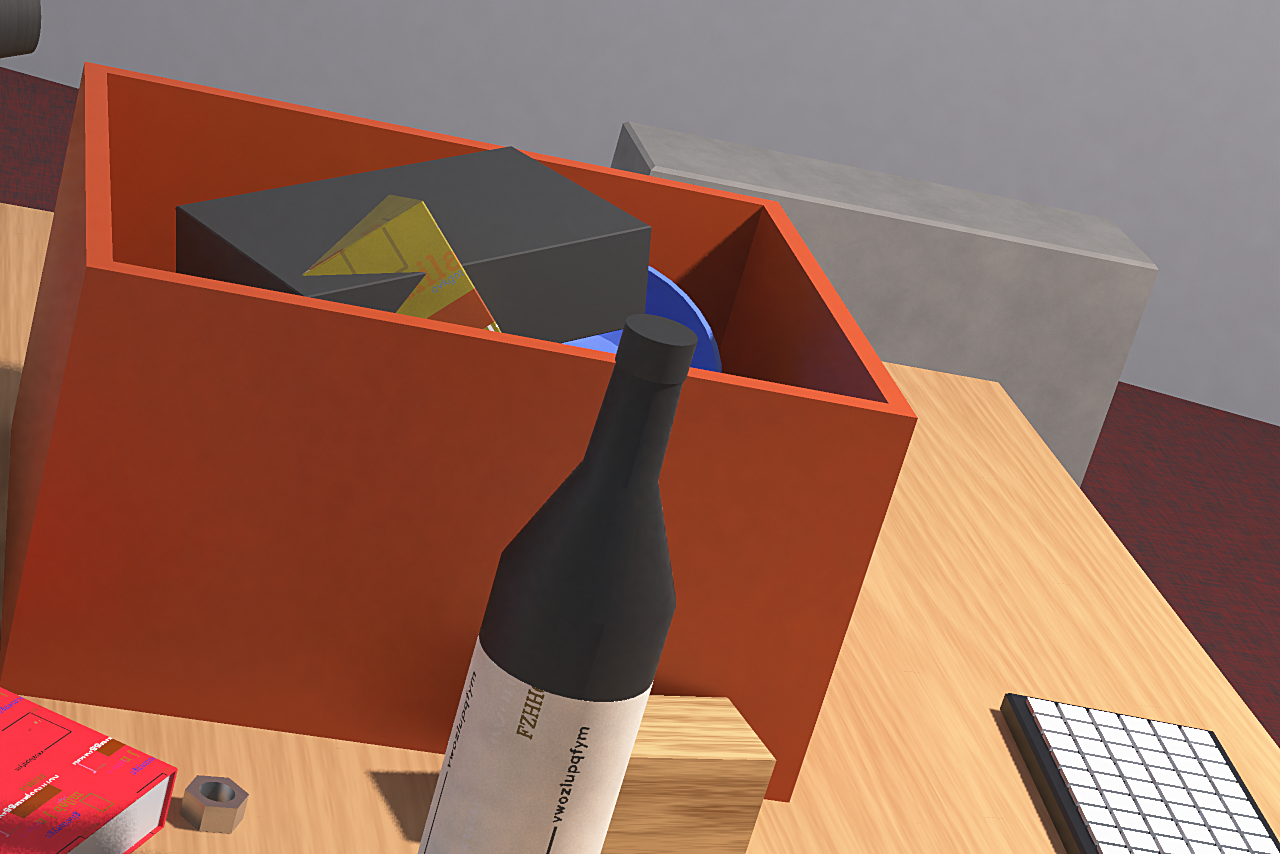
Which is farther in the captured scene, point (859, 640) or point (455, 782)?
point (859, 640)

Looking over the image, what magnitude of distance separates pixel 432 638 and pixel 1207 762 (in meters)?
0.478

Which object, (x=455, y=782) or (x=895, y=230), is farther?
(x=895, y=230)

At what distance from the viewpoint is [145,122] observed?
1.506 meters

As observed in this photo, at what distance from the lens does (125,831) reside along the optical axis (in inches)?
47.56

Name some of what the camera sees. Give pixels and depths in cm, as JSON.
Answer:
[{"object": "bottle", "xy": [571, 632], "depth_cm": 112.3}]

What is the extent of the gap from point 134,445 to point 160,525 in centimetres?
4.3

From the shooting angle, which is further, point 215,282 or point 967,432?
point 967,432

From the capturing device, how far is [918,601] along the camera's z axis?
169.5 centimetres

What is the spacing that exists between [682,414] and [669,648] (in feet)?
0.416

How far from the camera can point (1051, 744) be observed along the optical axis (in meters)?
1.524

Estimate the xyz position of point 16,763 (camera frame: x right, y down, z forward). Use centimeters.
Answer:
(-26.9, 14.5, 120.0)

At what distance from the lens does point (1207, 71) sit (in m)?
4.532

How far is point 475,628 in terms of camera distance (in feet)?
4.410

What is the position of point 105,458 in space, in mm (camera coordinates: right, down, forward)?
(-244, 14, 1272)

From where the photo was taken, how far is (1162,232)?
4.635 metres

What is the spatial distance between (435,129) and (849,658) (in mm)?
3157

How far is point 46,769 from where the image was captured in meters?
1.202
